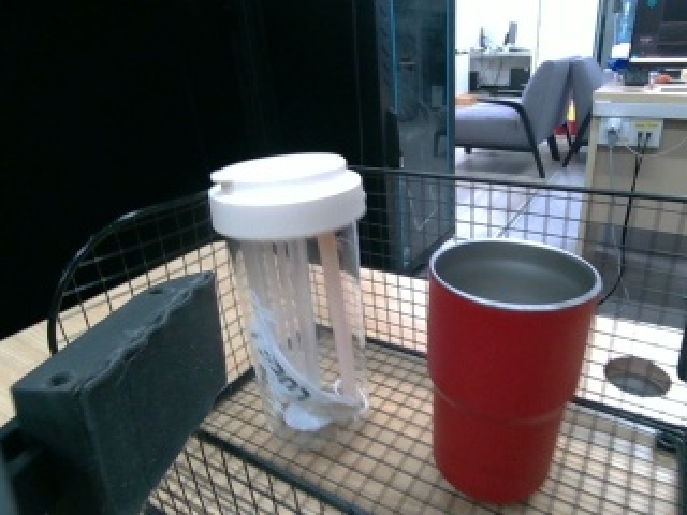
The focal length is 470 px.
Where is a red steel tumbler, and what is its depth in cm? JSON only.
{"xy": [509, 363], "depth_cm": 21.0}
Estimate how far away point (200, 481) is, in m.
0.29
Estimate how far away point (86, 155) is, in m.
1.11
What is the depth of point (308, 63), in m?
1.36
